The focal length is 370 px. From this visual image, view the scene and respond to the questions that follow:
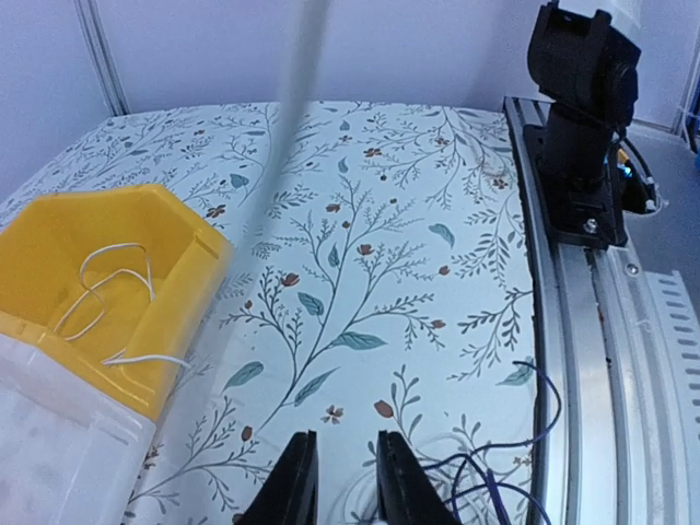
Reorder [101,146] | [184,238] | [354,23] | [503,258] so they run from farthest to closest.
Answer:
[101,146]
[354,23]
[503,258]
[184,238]

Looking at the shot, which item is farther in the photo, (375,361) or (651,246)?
(651,246)

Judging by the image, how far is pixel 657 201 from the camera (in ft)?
0.890

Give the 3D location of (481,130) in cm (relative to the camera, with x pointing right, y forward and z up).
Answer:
(15.4, 39.0, 14.5)

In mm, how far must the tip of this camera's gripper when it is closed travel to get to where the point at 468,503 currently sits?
89

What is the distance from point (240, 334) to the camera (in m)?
0.216

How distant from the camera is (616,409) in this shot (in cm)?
15.4

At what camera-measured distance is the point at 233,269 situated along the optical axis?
0.258 m

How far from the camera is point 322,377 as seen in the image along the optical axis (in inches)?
7.53

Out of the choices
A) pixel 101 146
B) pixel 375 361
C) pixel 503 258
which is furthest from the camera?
pixel 101 146

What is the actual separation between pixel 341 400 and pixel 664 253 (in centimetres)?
27.4

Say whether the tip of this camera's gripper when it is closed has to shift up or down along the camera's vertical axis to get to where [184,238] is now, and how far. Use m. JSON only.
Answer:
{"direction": "up", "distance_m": 0.063}

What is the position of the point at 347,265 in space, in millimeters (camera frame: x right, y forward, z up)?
(0, 251, -5)

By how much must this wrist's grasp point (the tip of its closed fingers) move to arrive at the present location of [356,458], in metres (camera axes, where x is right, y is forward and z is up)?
(0.004, 0.064, -0.042)

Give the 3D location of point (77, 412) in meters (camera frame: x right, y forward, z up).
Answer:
(-0.133, 0.140, -0.077)

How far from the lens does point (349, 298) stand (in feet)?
0.755

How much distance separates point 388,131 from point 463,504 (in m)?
0.361

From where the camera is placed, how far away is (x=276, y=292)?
0.238 m

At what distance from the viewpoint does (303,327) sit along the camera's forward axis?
0.711ft

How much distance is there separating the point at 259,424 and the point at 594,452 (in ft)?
0.560

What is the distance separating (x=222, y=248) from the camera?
22.0 centimetres

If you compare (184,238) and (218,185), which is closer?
(184,238)

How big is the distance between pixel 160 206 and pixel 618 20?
0.326 meters

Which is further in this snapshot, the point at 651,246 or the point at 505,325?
the point at 651,246

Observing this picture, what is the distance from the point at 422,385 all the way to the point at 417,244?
4.28 inches

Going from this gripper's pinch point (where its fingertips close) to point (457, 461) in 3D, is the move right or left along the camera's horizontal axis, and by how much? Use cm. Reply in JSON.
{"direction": "right", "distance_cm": 5.1}

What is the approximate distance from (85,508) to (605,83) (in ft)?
1.239
